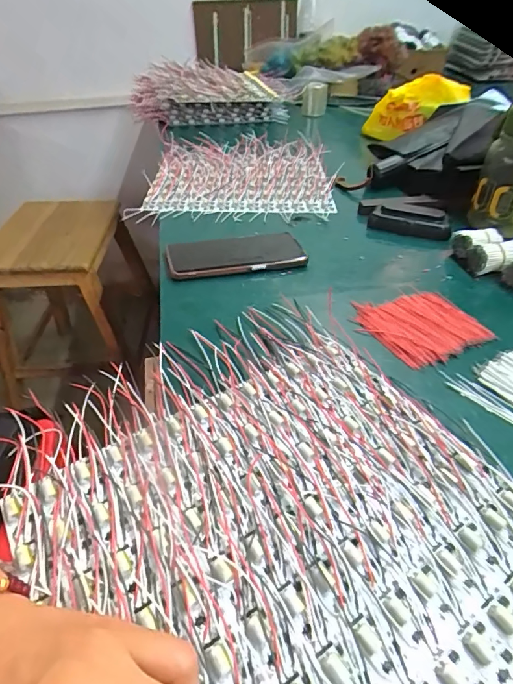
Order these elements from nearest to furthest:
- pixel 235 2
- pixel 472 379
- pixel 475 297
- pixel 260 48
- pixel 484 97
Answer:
pixel 472 379
pixel 475 297
pixel 484 97
pixel 235 2
pixel 260 48

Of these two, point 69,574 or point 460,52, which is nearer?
point 69,574

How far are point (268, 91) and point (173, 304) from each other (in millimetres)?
750

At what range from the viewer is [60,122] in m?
1.215

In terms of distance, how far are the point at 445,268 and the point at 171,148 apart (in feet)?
1.754

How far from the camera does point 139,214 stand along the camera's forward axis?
0.616 metres

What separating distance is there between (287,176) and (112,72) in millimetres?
679

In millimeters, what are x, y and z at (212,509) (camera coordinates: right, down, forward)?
(-28, 106, 268)

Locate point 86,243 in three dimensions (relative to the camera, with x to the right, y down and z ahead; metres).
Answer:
(-0.443, -0.256, 1.096)

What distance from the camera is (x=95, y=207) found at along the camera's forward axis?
112.8cm

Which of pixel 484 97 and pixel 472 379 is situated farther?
pixel 484 97

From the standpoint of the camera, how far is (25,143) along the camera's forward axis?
1278mm

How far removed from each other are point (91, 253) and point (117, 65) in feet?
1.505

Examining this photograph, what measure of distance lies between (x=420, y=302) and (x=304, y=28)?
105.2cm

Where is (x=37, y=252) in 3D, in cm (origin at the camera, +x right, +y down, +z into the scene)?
(-57.4, -23.5, 110.4)

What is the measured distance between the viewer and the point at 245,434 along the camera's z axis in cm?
31.0

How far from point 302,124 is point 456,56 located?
0.444m

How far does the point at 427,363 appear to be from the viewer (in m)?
0.379

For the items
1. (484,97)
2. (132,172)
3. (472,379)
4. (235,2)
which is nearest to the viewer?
(472,379)

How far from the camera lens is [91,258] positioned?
108.3 centimetres

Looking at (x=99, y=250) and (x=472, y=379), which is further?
(x=99, y=250)

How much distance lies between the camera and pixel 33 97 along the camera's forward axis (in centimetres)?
119.6

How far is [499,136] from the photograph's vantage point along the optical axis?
0.513 m
